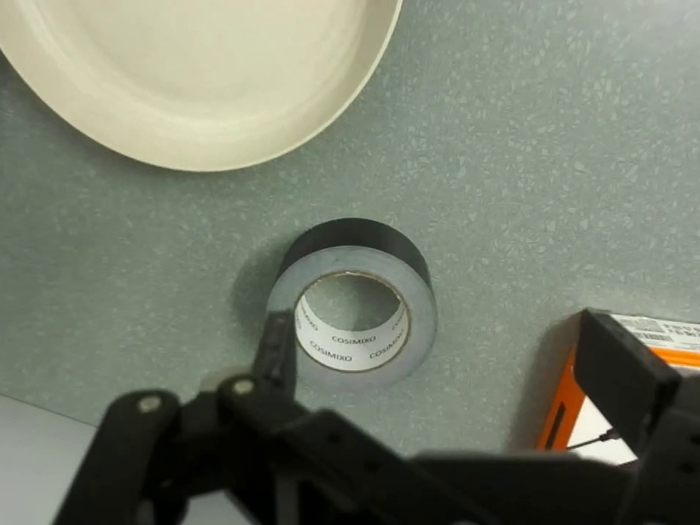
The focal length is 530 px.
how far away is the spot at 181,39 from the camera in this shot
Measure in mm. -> about 335 millimeters
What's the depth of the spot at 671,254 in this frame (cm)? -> about 38.6 centimeters
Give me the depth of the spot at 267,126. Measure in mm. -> about 347 millimeters
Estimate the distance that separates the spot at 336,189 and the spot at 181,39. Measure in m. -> about 0.139 meters
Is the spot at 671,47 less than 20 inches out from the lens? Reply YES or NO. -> YES
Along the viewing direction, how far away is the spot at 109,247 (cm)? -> about 40.5 centimeters
